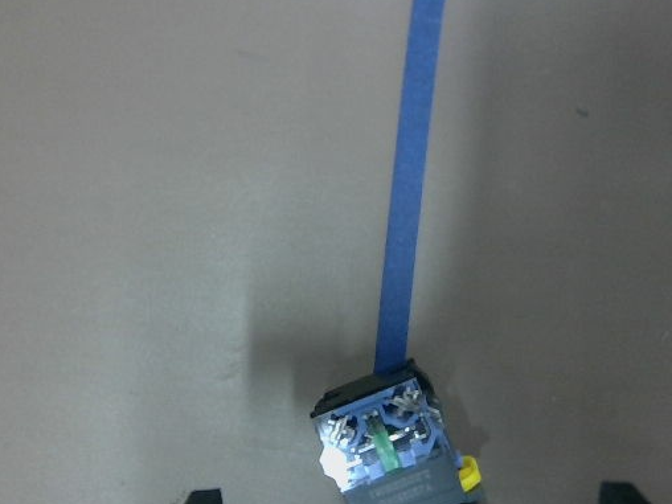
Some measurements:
[request] Range to the point at 122,293?
A. 0.097 metres B. 0.443 metres C. 0.207 metres D. 0.951 metres
[reply] C
[request] For the log: distance between the point at 662,502 and the point at 398,216?
A. 0.067 metres B. 0.126 metres
[reply] B
[request] Range to the point at 556,77?
A. 0.191 metres B. 0.325 metres C. 0.112 metres
[reply] A
[request] Estimate the distance from the camera to the point at 662,502.
A. 0.045 metres B. 0.191 metres C. 0.395 metres D. 0.092 metres
[reply] B
[request] The point at 671,449 is how far from the camera?
A. 0.190 metres B. 0.296 metres
[reply] A
